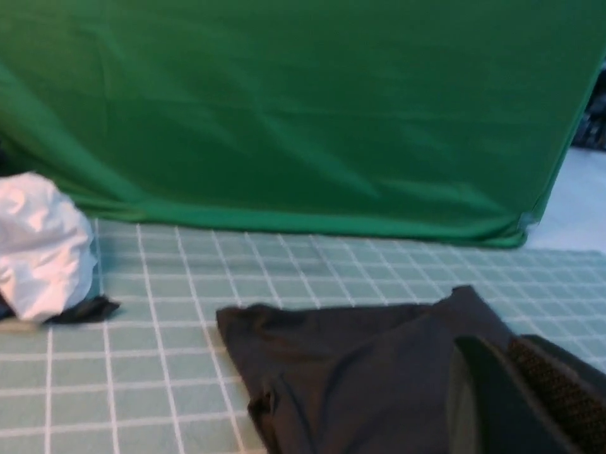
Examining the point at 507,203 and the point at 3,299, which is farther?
the point at 507,203

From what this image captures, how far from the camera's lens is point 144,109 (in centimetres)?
67.7

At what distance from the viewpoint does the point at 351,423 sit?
0.446 metres

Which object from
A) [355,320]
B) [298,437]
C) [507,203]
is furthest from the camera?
[507,203]

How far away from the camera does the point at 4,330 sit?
0.492 meters

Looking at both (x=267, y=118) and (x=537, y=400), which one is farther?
(x=267, y=118)

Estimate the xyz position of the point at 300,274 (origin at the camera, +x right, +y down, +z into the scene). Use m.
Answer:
(-0.003, 0.058, 0.697)

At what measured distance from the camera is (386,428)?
46.2cm

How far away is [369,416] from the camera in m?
0.456

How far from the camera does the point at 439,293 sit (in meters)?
0.739

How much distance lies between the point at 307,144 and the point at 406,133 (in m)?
0.144

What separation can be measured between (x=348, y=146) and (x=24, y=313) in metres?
0.461

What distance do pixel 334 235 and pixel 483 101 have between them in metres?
0.278

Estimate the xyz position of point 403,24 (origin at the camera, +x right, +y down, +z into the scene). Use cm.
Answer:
(12.4, -25.2, 72.1)

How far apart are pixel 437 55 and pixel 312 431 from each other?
52.2cm

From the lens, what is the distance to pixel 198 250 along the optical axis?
27.09 inches

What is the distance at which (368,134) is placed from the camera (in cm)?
78.1

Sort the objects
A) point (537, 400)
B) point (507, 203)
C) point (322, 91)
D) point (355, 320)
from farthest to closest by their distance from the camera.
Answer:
1. point (507, 203)
2. point (322, 91)
3. point (355, 320)
4. point (537, 400)

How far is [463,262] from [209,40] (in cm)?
46.9

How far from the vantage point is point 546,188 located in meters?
0.924

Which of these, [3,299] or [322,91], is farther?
[322,91]

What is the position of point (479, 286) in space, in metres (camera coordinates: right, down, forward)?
(0.239, 0.081, 0.783)

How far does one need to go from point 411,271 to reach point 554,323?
188 millimetres
